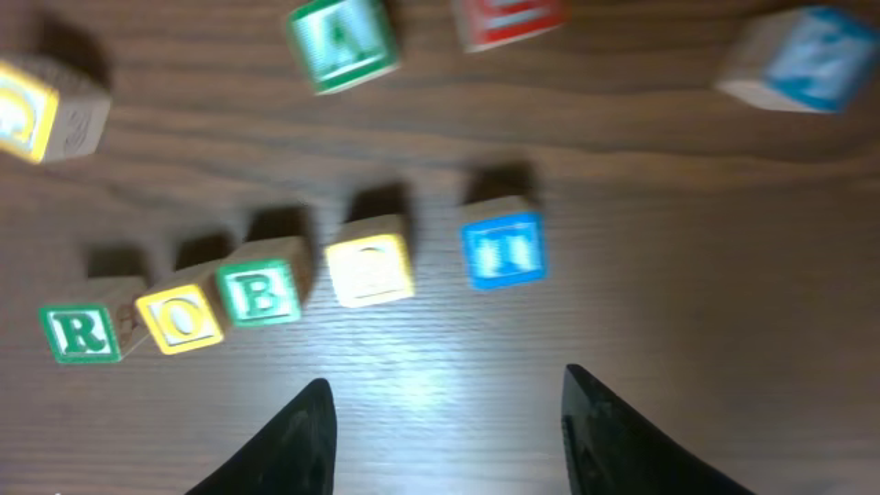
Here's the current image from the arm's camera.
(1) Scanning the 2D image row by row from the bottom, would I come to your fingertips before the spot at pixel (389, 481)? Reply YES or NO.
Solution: NO.
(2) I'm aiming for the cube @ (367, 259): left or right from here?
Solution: Left.
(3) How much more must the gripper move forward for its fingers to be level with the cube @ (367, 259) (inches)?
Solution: 3.8 in.
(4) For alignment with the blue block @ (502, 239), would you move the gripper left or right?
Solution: Right.
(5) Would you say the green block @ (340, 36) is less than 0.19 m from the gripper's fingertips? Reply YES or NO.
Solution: YES.
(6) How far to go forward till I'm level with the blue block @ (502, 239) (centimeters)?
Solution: 9.7 cm.
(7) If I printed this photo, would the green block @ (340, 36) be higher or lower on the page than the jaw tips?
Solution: Higher.
